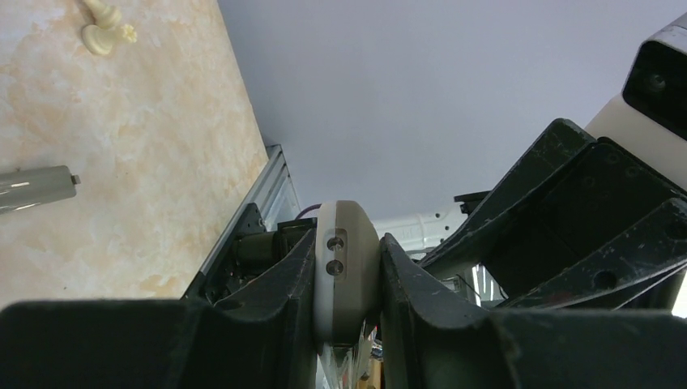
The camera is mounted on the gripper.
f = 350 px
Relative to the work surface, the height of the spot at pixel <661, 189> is 14 inches.
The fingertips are 9 inches off the work surface.
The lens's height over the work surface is 10 inches.
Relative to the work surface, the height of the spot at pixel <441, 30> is 14 inches.
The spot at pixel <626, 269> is 13 inches above the work surface.
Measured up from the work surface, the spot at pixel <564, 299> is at 12 inches.
